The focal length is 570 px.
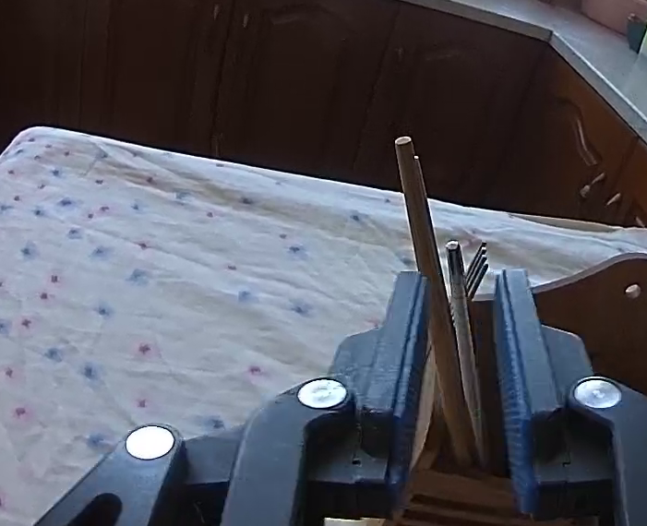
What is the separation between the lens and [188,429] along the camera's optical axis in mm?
315

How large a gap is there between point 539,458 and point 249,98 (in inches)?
50.44

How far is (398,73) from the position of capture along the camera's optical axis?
1.23 meters

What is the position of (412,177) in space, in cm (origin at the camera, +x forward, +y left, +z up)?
(14.4, -2.3, 2.2)

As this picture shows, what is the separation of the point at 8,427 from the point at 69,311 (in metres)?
0.10

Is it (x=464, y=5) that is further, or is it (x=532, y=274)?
(x=464, y=5)

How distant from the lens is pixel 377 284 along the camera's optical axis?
44.5 cm

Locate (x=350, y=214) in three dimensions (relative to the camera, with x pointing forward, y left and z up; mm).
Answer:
(499, -23, 42)

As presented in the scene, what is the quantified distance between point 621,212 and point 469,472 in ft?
2.58

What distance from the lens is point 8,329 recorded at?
1.078 feet

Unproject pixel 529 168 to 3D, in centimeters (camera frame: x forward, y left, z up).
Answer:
(118.8, -45.2, 20.4)

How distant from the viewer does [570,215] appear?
1000mm

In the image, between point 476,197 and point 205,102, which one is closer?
point 205,102

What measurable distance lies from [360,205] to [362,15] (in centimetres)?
79.0

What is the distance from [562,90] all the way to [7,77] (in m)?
1.33

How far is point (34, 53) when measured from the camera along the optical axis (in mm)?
1199

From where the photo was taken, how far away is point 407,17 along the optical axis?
1142 millimetres

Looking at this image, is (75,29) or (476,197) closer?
(75,29)

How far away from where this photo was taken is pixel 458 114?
128.6cm

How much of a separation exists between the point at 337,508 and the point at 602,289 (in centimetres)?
17.6

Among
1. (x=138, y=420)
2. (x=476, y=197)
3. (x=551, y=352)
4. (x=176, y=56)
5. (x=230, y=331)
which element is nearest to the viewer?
(x=551, y=352)

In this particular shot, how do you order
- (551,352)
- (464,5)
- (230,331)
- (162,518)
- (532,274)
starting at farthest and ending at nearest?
(464,5) > (532,274) > (230,331) > (551,352) > (162,518)

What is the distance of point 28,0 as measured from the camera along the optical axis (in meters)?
1.12
